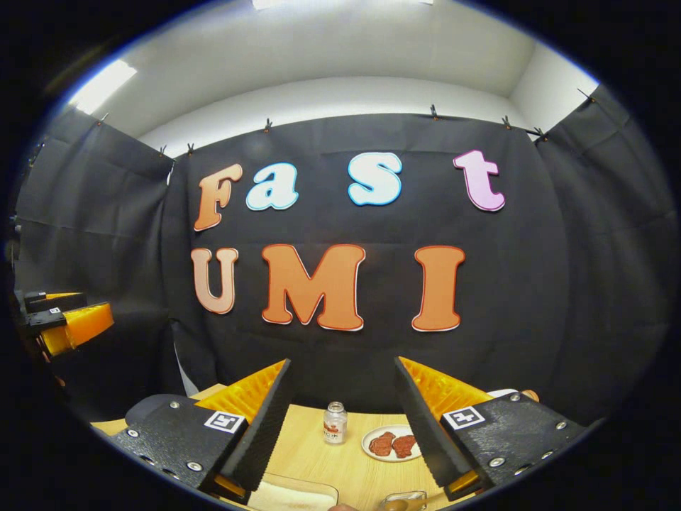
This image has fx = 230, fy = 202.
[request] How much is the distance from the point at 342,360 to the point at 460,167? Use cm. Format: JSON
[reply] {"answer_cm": 86.8}
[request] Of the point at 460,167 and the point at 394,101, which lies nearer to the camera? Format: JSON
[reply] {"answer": "point at 460,167"}
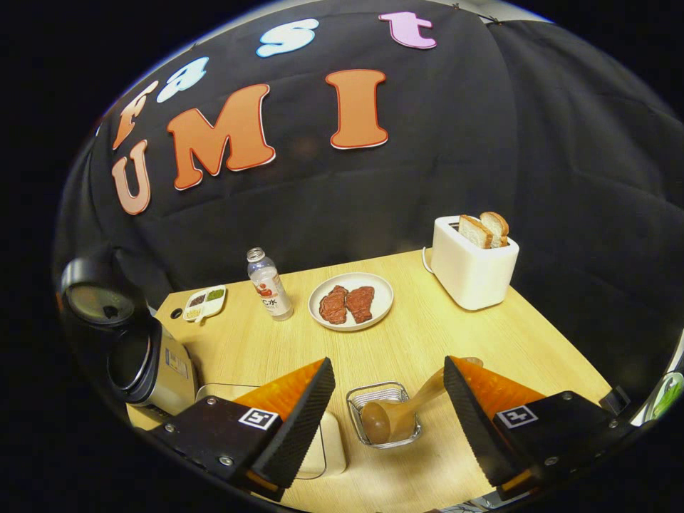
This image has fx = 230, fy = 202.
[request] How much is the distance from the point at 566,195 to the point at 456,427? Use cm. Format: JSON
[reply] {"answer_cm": 72.9}
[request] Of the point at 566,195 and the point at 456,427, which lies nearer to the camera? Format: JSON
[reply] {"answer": "point at 456,427"}
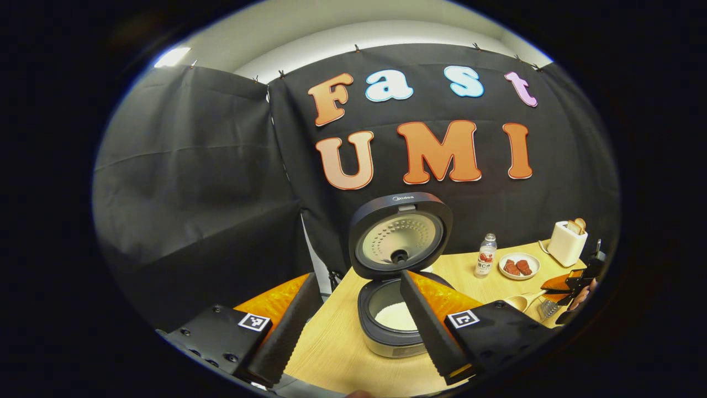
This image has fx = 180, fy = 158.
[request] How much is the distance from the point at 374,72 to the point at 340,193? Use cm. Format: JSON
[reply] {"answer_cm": 77.2}
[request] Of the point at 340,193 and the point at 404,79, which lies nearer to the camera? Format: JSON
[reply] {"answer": "point at 404,79"}
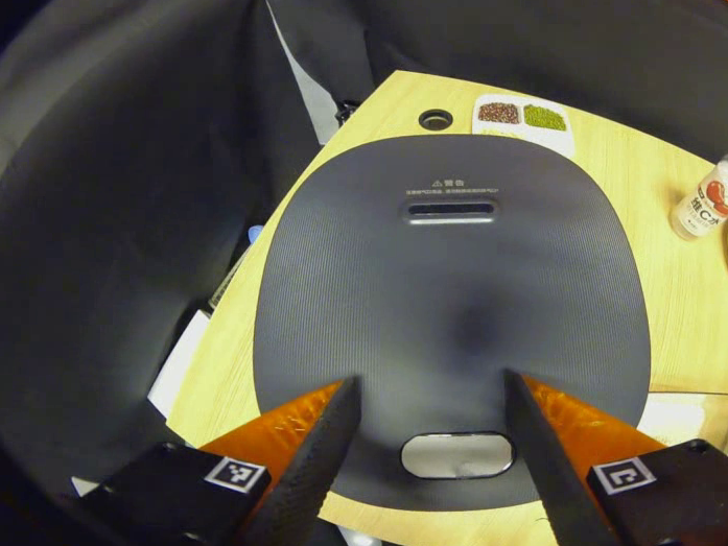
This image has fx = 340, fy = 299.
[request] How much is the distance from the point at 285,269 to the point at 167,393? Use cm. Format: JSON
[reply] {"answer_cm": 102.4}
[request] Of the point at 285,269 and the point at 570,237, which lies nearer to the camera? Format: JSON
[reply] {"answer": "point at 570,237"}
